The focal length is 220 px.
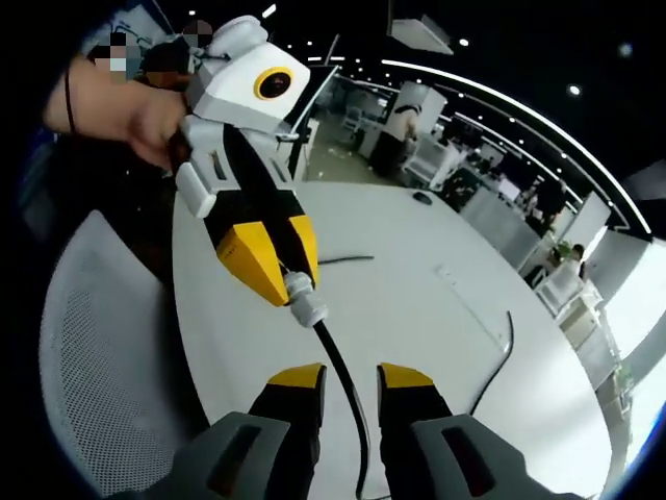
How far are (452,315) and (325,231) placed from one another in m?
0.354

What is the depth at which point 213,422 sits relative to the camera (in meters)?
0.169

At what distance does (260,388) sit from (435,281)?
456mm

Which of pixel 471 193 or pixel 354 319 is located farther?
pixel 471 193

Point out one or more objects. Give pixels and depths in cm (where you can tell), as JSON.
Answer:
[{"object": "cable", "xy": [339, 368]}, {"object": "gland", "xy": [304, 298], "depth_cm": 11.9}]

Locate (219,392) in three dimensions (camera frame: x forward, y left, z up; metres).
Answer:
(0.201, 0.151, -0.162)

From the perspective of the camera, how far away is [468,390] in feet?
1.014

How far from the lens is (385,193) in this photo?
847 mm

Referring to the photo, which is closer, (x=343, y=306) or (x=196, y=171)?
(x=196, y=171)

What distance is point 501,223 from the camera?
2.953 feet

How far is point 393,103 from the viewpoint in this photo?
416.3 cm

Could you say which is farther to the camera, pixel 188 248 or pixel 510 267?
pixel 510 267

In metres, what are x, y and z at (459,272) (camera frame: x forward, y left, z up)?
(0.598, -0.350, -0.041)

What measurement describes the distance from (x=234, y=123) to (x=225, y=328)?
0.854 feet

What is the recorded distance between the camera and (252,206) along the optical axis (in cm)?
11.1

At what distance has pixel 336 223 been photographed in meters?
0.555

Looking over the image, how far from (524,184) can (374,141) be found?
2.775m

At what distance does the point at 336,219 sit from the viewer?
1.874 feet
